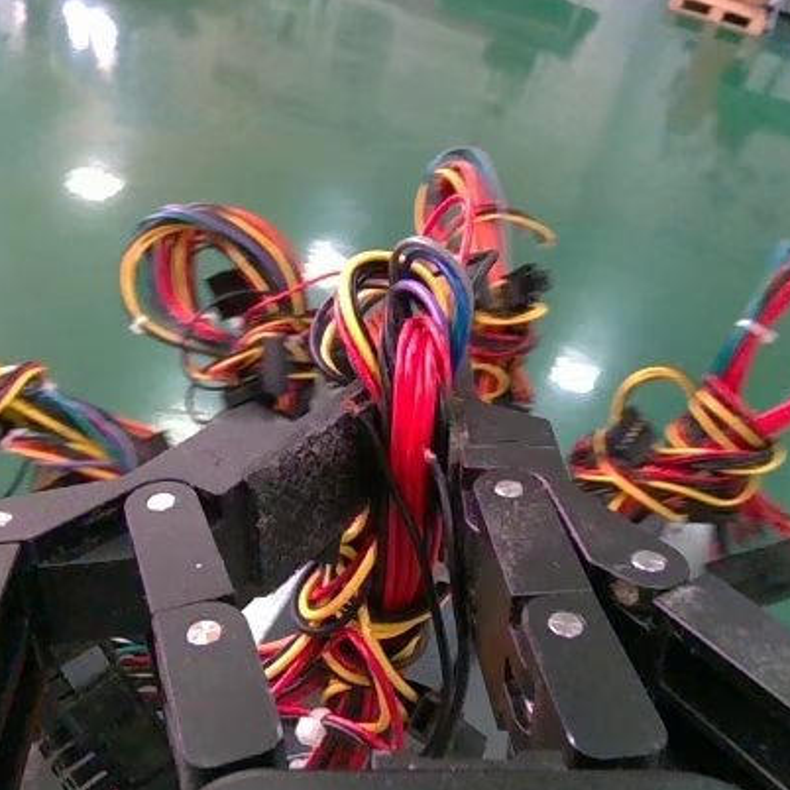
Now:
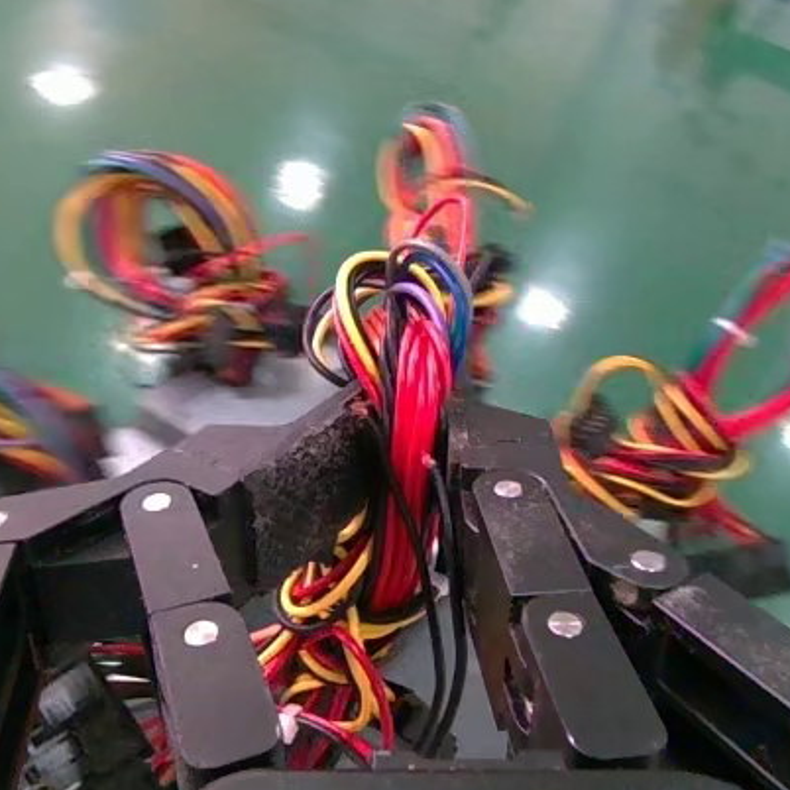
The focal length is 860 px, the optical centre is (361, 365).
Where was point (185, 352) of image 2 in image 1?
[242, 386]
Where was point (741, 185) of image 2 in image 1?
[765, 237]
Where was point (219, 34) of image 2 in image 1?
[243, 124]
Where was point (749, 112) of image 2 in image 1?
[767, 167]
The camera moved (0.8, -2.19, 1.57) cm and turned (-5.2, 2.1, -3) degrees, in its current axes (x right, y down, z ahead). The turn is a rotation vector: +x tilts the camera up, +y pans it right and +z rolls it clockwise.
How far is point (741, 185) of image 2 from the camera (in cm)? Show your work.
In image 1: (765, 237)
Lens distortion: small
Without the rotation = (765, 237) rotated by (5.2, -2.1, 3) degrees = (742, 179)
Disparity in y = 179 - 185 = -6 px, too small to triangulate
Depth ≈ 267.5 cm
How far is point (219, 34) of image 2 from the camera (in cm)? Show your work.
In image 1: (243, 124)
Lens distortion: small
Without the rotation = (243, 124) rotated by (5.2, -2.1, 3) degrees = (222, 29)
Disparity in y = 29 - 34 = -5 px, too small to triangulate
Depth ≈ 247.4 cm
